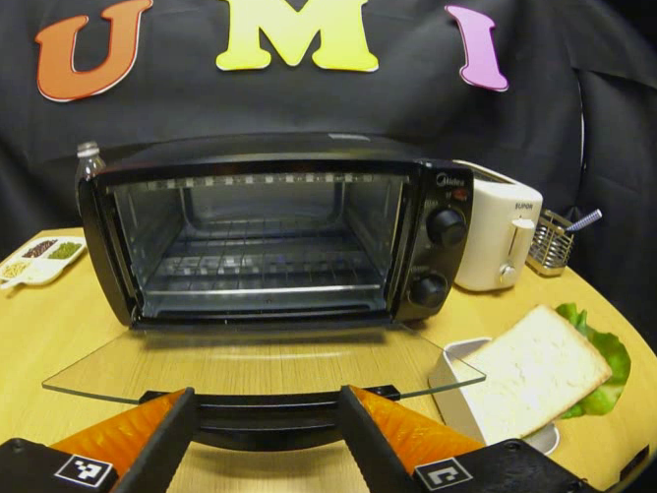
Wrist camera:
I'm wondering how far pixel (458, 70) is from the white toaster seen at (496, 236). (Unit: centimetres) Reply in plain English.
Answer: Best guess: 52.8cm.
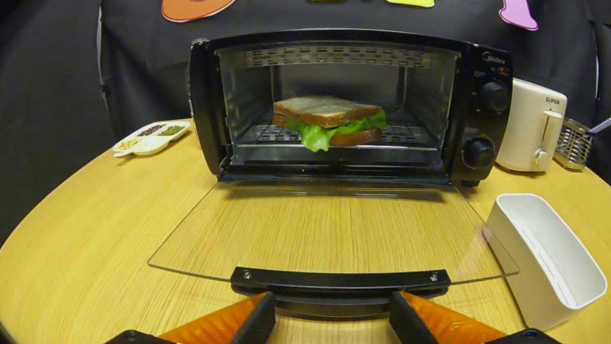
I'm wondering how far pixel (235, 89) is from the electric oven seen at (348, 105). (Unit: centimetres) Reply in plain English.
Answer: Best guess: 13.9cm.
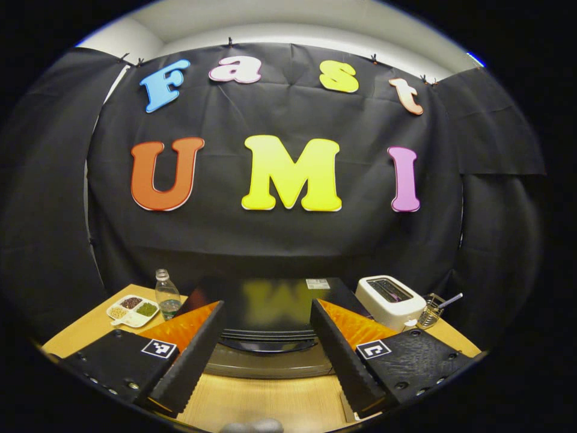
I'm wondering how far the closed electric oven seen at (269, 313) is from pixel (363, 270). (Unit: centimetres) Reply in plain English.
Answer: Best guess: 51.3cm.
